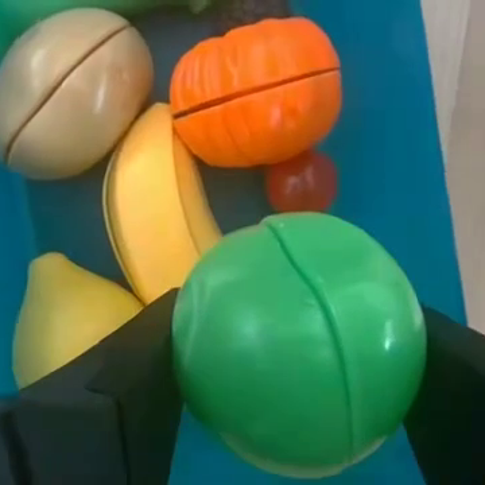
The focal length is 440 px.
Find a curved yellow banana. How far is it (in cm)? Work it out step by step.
Position in the image: (151, 202)
Edges: (106, 221), (201, 183)
Apparent span = √((201 - 106)² + (221 - 183)²) = 102 px
Physical span ≈ 3.2 cm
Distance = focal length · physical span / apparent span = 440 · 3.2 / 102 = 13.8 cm
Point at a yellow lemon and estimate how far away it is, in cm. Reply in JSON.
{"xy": [66, 317], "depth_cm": 12.7}
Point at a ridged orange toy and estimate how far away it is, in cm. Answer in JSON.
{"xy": [257, 89], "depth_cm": 12.2}
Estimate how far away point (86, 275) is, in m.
0.14
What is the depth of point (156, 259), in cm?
13.4
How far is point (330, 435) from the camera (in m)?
0.07
